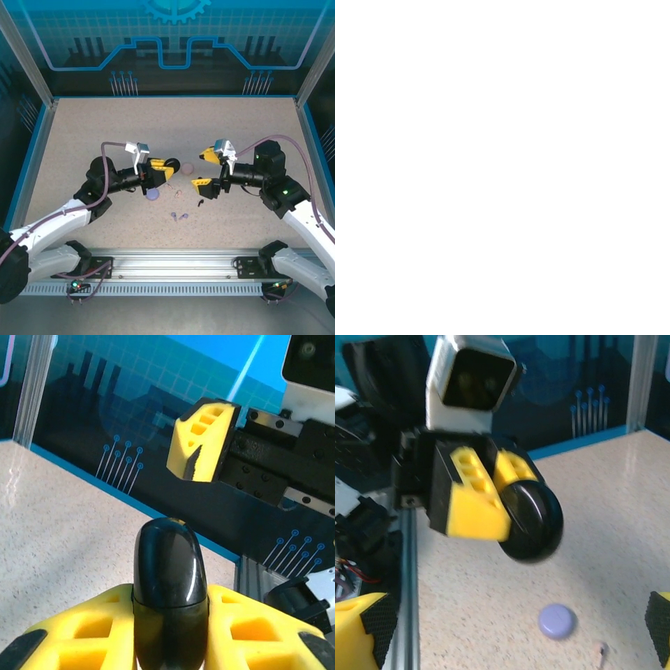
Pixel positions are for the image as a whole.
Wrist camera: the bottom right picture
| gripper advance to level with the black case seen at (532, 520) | 5.7 centimetres |
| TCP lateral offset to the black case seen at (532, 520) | right: 0.7 centimetres |
